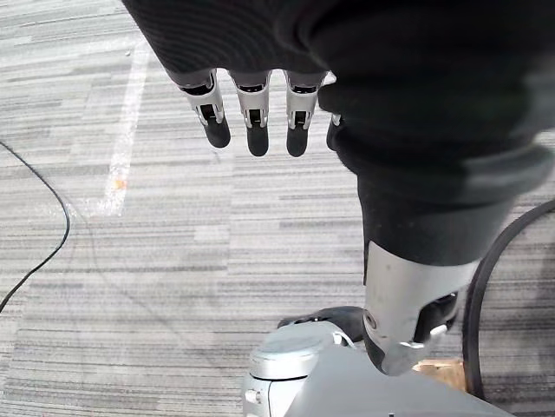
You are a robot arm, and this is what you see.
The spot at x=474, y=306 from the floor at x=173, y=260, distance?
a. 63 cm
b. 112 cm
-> a. 63 cm
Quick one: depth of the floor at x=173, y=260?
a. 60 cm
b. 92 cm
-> a. 60 cm
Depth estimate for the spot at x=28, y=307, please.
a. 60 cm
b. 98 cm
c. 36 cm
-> a. 60 cm
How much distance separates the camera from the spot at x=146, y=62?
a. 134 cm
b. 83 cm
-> b. 83 cm
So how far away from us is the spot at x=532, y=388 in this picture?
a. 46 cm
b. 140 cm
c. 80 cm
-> a. 46 cm
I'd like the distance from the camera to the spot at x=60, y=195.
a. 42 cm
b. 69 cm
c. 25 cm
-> b. 69 cm
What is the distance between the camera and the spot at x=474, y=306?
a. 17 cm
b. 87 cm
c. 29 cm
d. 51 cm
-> d. 51 cm
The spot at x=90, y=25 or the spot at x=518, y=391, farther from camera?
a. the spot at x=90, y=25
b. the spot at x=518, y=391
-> a. the spot at x=90, y=25
